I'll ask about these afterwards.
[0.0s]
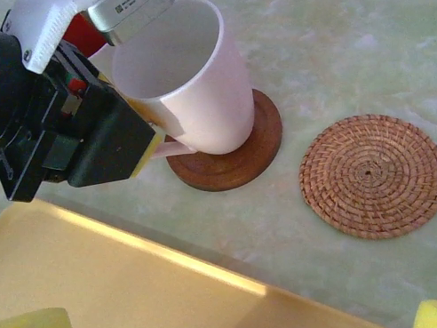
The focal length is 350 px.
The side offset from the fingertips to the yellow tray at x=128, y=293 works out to 8.8cm to the left.
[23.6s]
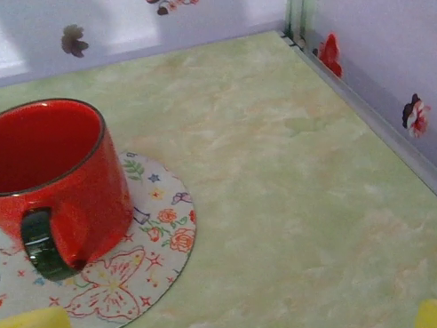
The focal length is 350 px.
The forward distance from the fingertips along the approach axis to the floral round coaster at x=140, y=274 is 12.3cm.
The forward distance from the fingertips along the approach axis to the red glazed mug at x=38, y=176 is 16.6cm.
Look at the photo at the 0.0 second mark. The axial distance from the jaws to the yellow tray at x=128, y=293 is 14.4cm.
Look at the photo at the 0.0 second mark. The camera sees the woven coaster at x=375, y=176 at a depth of 26.4cm.
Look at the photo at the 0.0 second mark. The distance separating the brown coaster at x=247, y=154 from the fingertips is 21.4cm.
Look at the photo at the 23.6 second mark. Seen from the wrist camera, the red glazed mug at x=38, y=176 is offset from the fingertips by 14.9cm to the left.
